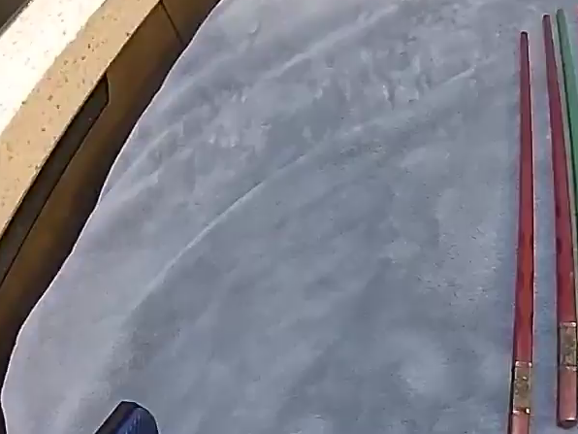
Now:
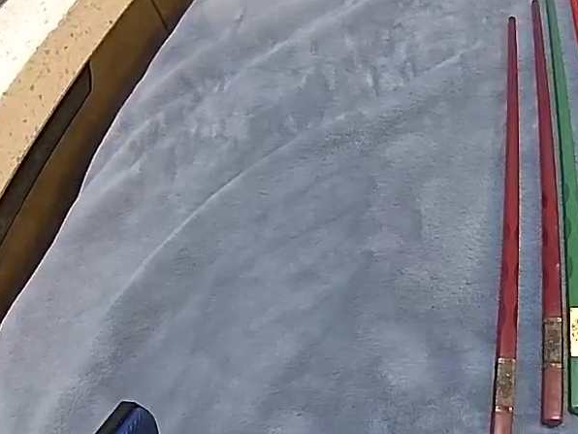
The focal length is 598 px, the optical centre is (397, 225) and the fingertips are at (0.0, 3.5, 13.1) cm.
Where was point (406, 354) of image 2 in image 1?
[423, 359]
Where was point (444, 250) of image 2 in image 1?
[460, 258]
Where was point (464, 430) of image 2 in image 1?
[480, 432]
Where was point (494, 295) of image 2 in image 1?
[509, 302]
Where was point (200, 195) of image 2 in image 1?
[219, 204]
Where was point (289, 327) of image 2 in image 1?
[305, 334]
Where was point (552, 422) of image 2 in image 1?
[567, 424]
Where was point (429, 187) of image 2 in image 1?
[444, 197]
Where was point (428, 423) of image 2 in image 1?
[445, 426]
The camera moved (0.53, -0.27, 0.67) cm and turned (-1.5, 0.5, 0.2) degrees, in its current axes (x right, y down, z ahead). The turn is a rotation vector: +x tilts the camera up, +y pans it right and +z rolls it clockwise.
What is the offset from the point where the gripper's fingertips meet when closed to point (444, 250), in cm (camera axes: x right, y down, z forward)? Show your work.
In image 1: (460, 258)
Lens distortion: small
Without the rotation = (460, 258) rotated by (1.5, -0.5, -0.2) degrees = (455, 242)
Parallax in x = 455 − 444 = 11 px
Pixels from centre = 455 − 397 = 58 px
Depth = (focal length × move right − pixels from centre × move ahead) / parallax = (598 × 0.53 − 58 × 0.67) / 11 = (316.94 − 38.86) / 11 = 278.08 / 11 = 25.3 cm
Right of the camera = (x − centre x) × depth / focal length = (444 − 397) × 25.3 / 598 = 2.0 cm
Down from the camera = (y − centre y) × depth / focal length = (250 − 225) × 25.3 / 598 = 1.1 cm
From the fingertips = (right, down, depth) − fingertips = (2.0, 1.1, 25.3) − (0.0, 3.5, 13.1) = (2.0, -2.4, 12.2) cm
Between the fingers? no
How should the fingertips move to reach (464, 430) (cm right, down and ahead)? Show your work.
In image 1: (480, 432)
Lens distortion: too large to triangulate
Depth by eye ≈ 20.1 cm
Right of the camera ≈ 2.4 cm
Down from the camera ≈ 7.2 cm
From the fingertips = (right, down, depth) − fingertips = (2.4, 7.2, 20.1) − (0.0, 3.5, 13.1) = (2.4, 3.7, 7.0) cm
Between the fingers? no
